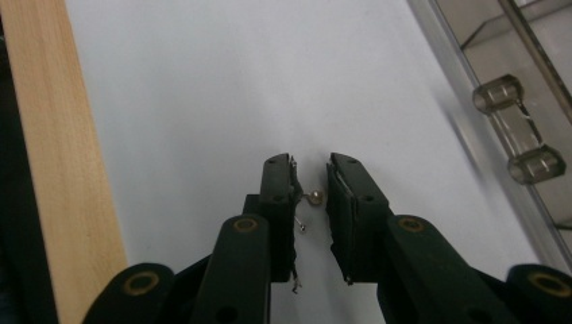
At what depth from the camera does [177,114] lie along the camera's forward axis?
4.84 inches

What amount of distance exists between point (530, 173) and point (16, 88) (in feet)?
0.780

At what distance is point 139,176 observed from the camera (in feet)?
0.398

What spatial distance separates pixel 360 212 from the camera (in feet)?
0.228

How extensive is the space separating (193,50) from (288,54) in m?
0.041

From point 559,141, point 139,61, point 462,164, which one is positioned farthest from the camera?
point 139,61

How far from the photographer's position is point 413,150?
11.0 cm

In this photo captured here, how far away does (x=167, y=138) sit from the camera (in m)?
0.122

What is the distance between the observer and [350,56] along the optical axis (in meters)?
0.118

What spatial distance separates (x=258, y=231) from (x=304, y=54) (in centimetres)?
8.2

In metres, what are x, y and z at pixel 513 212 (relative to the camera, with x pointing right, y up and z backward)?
(0.081, -0.018, -0.104)

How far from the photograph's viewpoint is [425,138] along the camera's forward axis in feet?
0.363

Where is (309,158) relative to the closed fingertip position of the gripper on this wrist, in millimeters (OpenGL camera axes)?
(1, 8, -2)

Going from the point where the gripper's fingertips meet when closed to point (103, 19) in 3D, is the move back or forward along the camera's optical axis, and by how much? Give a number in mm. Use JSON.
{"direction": "forward", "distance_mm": 20}

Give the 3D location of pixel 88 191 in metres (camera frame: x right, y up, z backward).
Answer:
(-0.099, -0.015, -0.147)

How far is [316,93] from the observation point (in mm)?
117

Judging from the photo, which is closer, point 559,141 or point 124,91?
point 559,141

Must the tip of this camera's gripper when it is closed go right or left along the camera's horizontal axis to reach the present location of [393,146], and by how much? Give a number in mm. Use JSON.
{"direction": "right", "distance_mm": 32}

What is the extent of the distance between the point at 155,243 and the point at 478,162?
127 millimetres

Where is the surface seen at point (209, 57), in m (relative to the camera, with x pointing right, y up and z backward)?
(-0.032, 0.044, -0.125)

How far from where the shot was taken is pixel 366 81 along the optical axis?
0.116m

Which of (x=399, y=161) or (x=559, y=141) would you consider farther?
(x=399, y=161)

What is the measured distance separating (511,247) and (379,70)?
3.14 inches

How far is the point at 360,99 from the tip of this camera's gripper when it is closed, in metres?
0.037

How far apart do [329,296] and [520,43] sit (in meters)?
0.119

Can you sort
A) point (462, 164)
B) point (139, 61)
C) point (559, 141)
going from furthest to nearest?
point (139, 61) → point (462, 164) → point (559, 141)

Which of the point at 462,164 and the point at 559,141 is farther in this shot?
the point at 462,164
